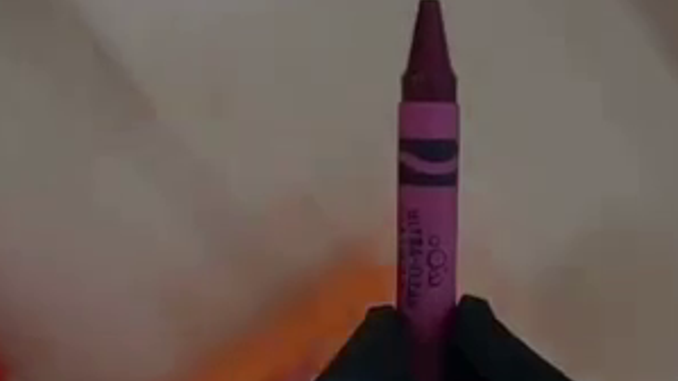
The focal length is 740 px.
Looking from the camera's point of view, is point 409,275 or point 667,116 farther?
point 667,116

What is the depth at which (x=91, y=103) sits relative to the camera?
0.192m

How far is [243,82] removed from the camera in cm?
19.0

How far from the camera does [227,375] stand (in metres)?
0.216

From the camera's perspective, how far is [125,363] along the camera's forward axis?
217mm

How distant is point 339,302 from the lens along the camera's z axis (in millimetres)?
209

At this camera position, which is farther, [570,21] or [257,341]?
[257,341]

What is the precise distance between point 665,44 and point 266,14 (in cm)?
10.0

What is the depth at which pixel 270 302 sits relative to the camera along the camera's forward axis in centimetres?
20.9

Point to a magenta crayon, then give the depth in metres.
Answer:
(427, 191), 0.092 metres

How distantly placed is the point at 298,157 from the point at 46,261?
0.253ft

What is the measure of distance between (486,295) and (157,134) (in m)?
0.100

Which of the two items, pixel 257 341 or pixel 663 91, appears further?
pixel 257 341

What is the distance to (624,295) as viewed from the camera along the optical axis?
20.7 centimetres

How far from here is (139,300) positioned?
210 millimetres

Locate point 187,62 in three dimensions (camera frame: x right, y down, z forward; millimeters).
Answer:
(-38, -32, 188)

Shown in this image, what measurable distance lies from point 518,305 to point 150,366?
0.108 m

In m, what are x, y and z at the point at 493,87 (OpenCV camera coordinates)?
(0.040, -0.026, 0.189)
